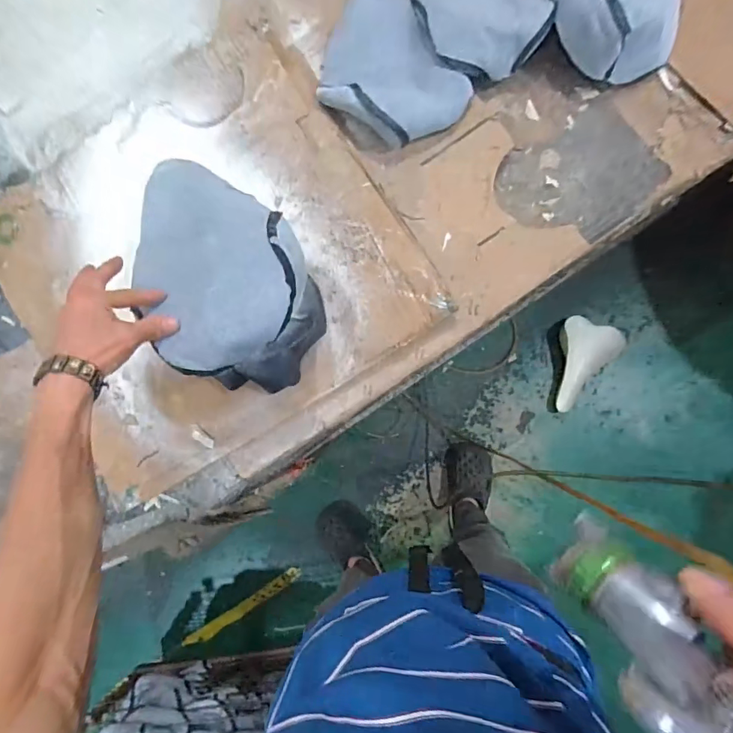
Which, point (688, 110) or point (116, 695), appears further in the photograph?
point (116, 695)

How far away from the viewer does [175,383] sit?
2.241ft

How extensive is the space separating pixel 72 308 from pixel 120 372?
0.272 m

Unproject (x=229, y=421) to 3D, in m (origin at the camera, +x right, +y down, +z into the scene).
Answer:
(-0.207, 0.085, 0.665)

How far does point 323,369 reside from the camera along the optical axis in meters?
0.664

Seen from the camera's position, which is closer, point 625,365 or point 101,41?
point 101,41

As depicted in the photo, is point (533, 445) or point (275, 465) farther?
point (533, 445)

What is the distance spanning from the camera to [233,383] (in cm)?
64.0

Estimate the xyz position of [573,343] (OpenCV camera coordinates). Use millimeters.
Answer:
(564, -57, 1323)

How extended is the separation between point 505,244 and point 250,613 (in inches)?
51.42

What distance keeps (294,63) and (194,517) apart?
0.716 metres

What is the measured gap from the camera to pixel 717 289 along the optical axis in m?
1.470

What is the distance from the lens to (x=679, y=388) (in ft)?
4.404

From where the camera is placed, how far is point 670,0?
27.15 inches

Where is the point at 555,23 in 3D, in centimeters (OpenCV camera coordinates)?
(24.9, -45.7, 68.1)

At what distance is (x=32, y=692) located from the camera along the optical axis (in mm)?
271

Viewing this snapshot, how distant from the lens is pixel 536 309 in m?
1.401

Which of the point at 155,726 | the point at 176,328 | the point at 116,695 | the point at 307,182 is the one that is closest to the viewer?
the point at 176,328

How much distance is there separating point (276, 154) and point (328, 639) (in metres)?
0.646

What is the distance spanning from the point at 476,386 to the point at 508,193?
2.504ft

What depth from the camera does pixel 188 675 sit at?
118.1 centimetres

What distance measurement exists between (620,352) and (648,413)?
7.31 inches

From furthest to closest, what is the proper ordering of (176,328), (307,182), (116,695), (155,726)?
(116,695) → (155,726) → (307,182) → (176,328)
